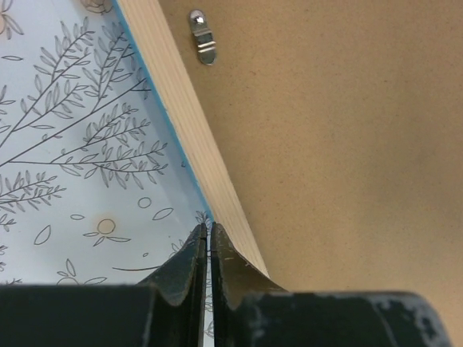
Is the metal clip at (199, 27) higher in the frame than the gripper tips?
yes

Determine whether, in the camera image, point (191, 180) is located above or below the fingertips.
above

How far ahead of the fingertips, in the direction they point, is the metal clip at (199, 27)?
approximately 2 inches

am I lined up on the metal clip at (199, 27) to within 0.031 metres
no

